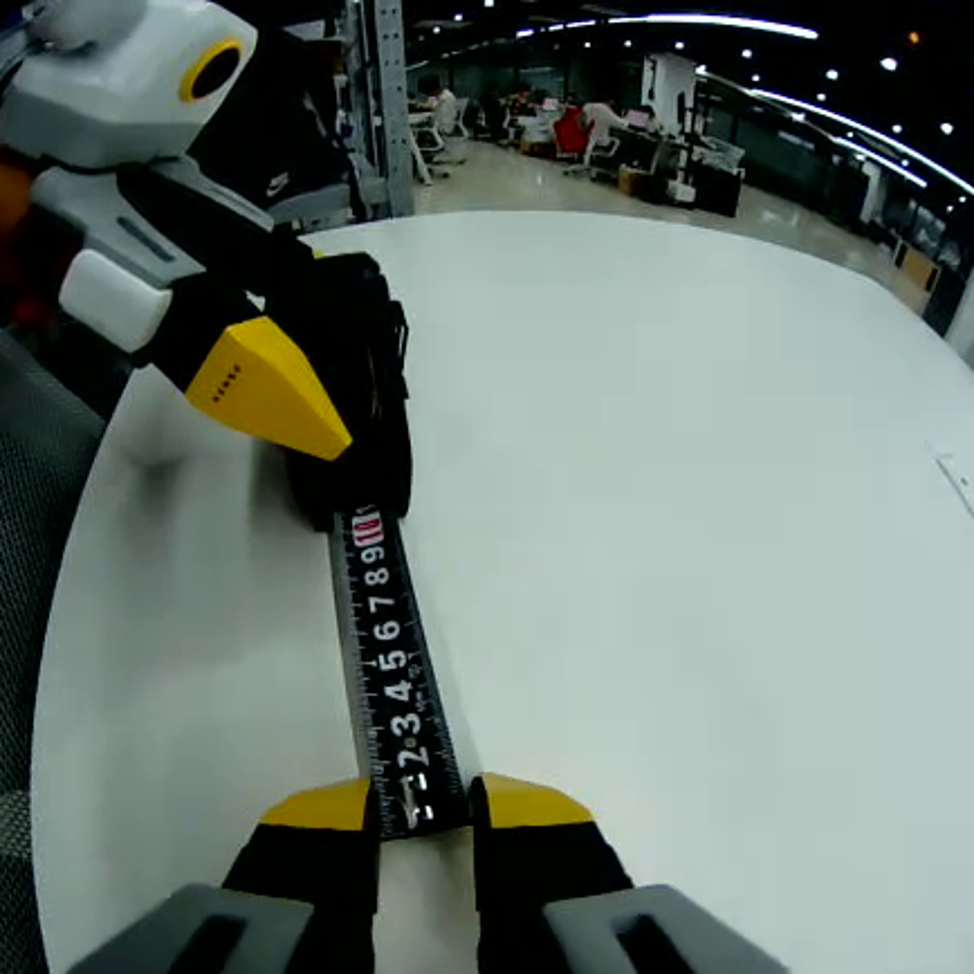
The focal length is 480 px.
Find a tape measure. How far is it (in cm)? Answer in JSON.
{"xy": [400, 723], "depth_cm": 12.4}
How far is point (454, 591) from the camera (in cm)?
16.2
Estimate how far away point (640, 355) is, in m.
0.245
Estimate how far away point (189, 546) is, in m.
0.180
